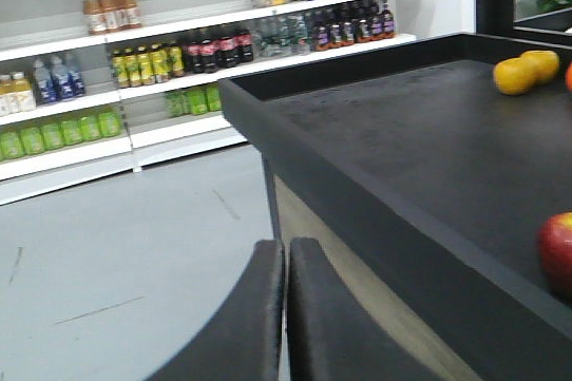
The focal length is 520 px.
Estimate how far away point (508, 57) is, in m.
1.320
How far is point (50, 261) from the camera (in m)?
2.079
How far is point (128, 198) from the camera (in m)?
2.546
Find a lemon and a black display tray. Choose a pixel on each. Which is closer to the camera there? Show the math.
Lemon: at (515, 74), depth ≈ 110.2 cm
Black display tray: at (438, 173), depth ≈ 81.2 cm
Depths: 81.2 < 110.2
Closer: black display tray
